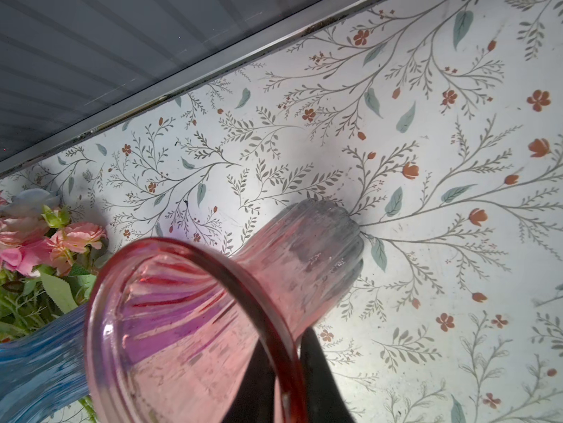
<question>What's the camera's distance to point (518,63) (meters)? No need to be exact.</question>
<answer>0.21 meters.</answer>
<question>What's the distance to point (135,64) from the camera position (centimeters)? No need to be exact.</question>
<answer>34 centimeters.</answer>
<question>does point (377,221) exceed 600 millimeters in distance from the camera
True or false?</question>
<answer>False.</answer>
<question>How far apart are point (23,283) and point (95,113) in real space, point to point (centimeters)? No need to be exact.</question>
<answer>29 centimeters.</answer>
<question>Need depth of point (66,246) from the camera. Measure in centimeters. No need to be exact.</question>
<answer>37 centimeters.</answer>
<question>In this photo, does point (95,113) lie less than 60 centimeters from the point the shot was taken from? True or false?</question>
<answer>True.</answer>
